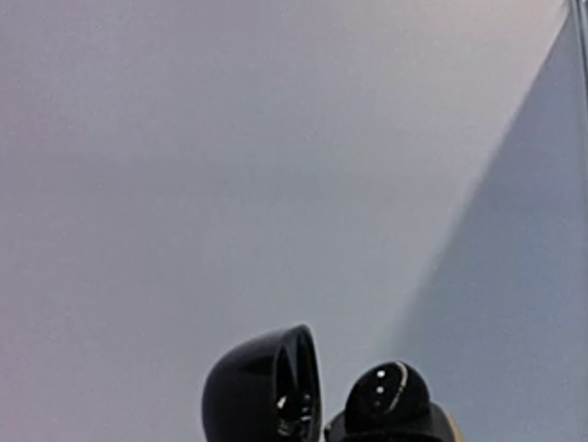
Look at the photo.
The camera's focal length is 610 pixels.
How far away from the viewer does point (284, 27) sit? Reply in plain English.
In camera coordinates, point (284, 27) has a depth of 76.2 cm.
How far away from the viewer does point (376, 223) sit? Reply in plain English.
In camera coordinates, point (376, 223) has a depth of 79.8 cm.
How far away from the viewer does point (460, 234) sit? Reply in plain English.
In camera coordinates, point (460, 234) has a depth of 86.3 cm.
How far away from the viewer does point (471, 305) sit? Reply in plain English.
In camera coordinates, point (471, 305) has a depth of 86.0 cm.
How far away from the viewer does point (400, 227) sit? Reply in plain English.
In camera coordinates, point (400, 227) has a depth of 81.4 cm.
